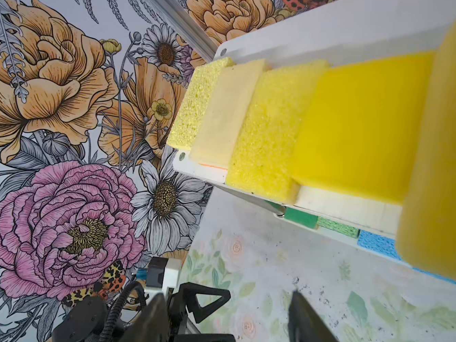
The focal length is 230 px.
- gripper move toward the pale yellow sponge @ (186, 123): left 5.1 cm; up 0.3 cm; forward 24.7 cm
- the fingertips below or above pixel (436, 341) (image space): above
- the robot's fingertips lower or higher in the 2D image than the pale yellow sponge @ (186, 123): lower
